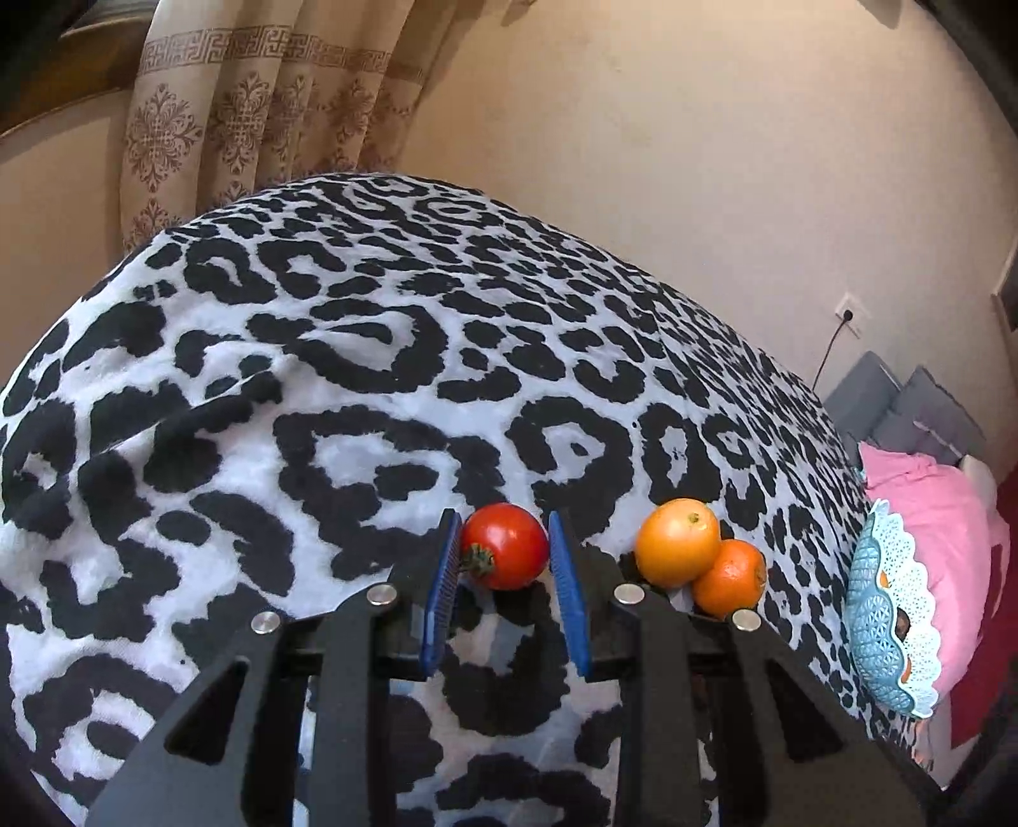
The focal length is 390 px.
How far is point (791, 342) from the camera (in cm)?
104.3
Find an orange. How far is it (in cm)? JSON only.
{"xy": [680, 538], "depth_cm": 13.9}
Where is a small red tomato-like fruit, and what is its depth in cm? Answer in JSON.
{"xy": [503, 546], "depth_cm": 11.7}
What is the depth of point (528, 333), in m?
0.23
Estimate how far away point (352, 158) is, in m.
0.65
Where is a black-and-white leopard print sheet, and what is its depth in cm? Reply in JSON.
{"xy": [263, 409], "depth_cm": 12.8}
